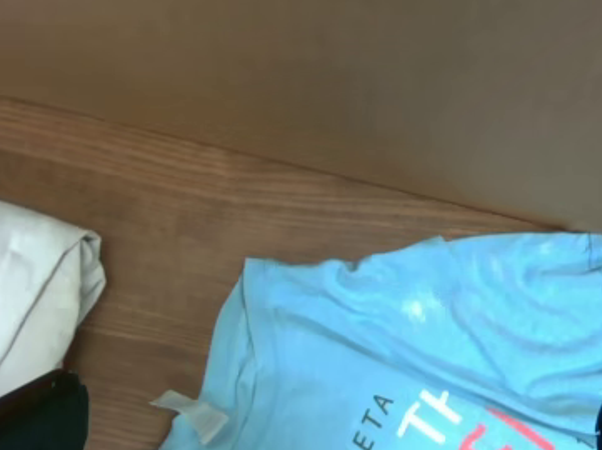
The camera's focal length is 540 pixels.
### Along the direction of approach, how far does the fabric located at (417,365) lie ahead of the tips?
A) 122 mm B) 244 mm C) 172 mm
B) 244 mm

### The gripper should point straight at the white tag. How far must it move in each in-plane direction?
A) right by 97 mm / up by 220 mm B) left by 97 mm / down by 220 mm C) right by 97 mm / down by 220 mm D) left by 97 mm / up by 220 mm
B) left by 97 mm / down by 220 mm

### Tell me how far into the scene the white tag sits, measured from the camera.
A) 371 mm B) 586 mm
A) 371 mm

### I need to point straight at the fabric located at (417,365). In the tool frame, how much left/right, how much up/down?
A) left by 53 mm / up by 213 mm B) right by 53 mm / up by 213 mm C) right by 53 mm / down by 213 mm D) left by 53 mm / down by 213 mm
C) right by 53 mm / down by 213 mm

